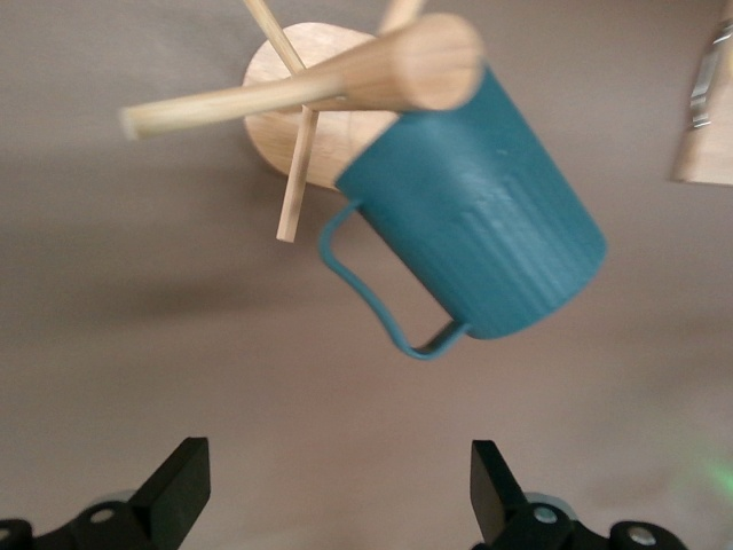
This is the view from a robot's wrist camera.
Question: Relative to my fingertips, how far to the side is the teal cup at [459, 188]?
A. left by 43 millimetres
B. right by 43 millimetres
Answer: B. right by 43 millimetres

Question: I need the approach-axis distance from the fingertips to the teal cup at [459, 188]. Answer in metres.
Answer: 0.008 metres.

